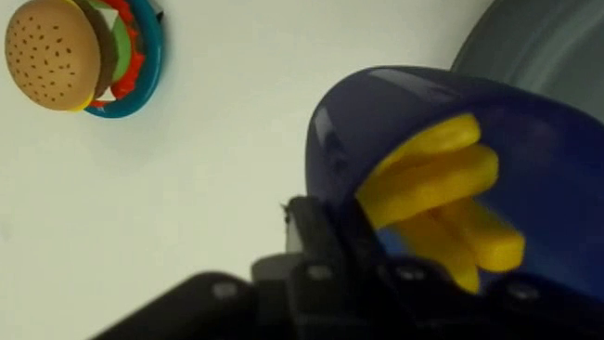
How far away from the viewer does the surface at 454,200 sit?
0.201 metres
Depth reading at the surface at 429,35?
0.343 metres
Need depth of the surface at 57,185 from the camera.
0.476 metres
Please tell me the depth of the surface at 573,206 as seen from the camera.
0.198 metres
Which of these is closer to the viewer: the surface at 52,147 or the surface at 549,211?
The surface at 549,211
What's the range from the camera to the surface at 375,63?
0.357 metres
